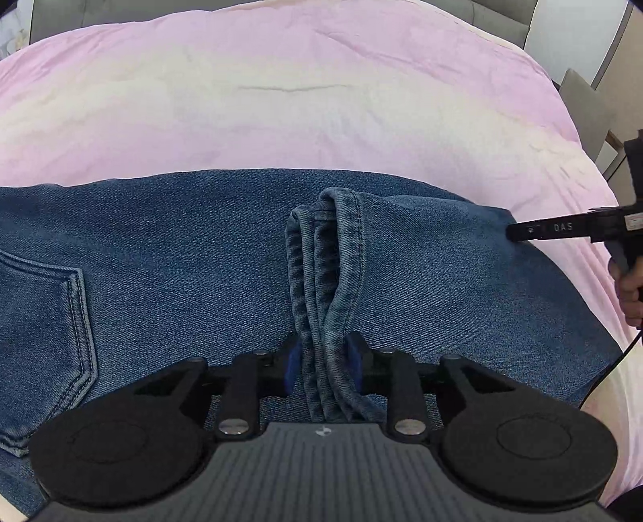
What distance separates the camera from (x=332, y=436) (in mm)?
60

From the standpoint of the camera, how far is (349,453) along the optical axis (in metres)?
0.054

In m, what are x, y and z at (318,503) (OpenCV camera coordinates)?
(-0.001, 0.043, 0.041)

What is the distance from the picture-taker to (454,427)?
0.057 m

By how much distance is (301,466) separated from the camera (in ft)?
0.165

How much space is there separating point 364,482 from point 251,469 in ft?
0.074

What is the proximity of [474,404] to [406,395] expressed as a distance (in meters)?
0.019

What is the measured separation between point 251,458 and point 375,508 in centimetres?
2.7

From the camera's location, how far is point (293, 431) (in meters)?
0.062

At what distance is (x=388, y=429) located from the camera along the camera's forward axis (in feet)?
0.201

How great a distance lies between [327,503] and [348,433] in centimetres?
2.1

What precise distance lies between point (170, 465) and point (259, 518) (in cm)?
2.1

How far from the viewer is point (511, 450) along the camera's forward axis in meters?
0.045

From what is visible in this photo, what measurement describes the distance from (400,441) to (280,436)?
0.027 m

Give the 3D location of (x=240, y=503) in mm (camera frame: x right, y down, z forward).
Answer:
(-15, 43, 40)

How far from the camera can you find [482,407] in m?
0.062

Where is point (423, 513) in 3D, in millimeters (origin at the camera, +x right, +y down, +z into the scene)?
(18, 44, 37)

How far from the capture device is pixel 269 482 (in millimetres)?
46
